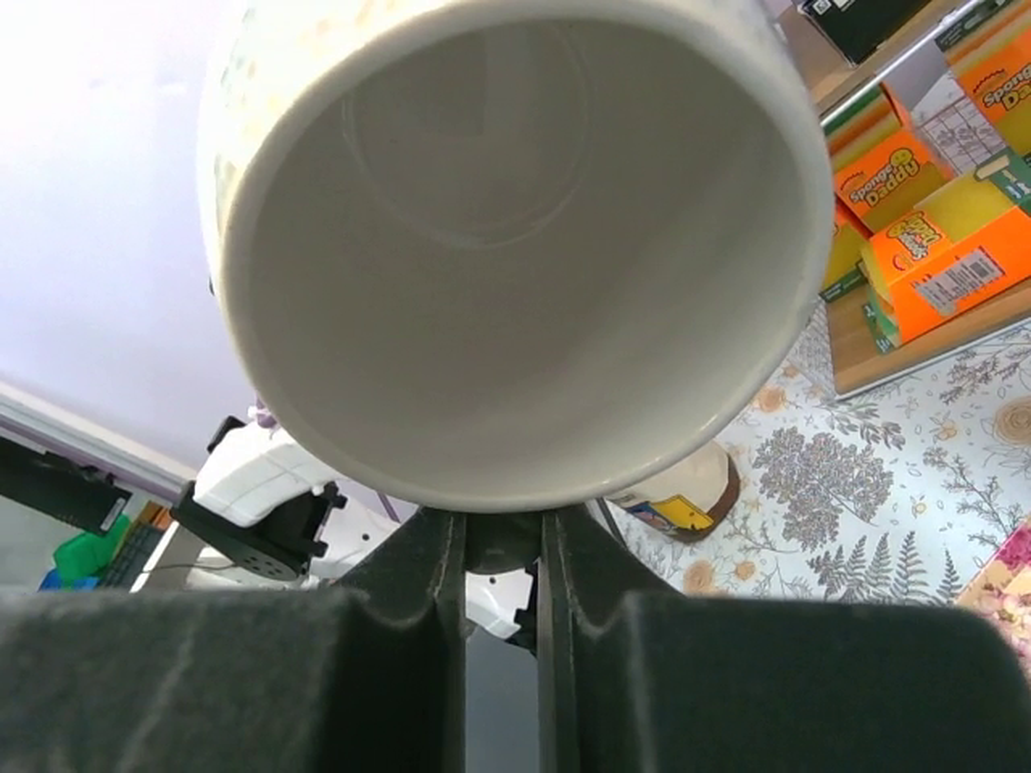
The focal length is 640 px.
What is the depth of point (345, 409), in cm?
9.9
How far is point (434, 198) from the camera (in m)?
0.126
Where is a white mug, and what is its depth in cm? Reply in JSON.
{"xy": [517, 234], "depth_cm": 13.1}
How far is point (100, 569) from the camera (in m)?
2.654
